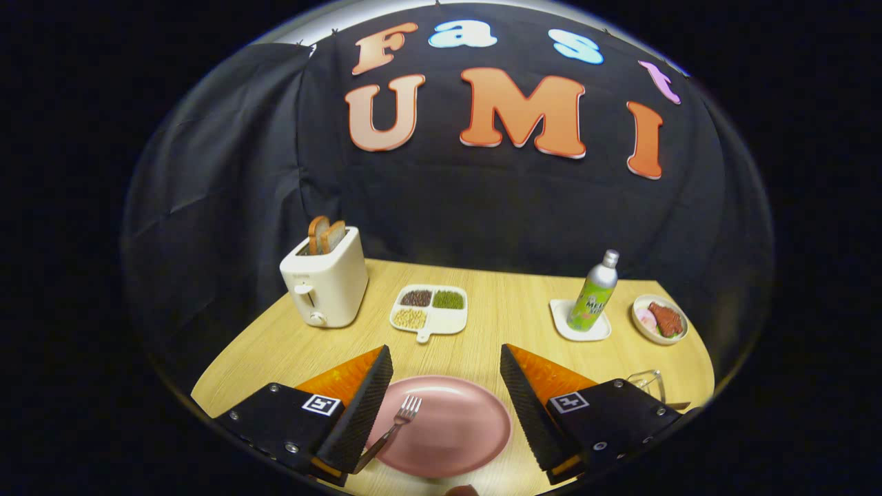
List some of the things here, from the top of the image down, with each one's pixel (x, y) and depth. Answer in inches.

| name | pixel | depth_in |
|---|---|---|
| orange letter | [555, 100] | 17.0 |
| orange letter | [364, 135] | 24.0 |
| bread slice | [320, 224] | 16.4 |
| bread slice | [331, 237] | 15.9 |
| green bottle | [600, 283] | 13.3 |
| white toaster | [327, 290] | 14.1 |
| white divided plate | [560, 308] | 18.7 |
| white divided plate | [438, 321] | 17.3 |
| fork | [409, 408] | 9.9 |

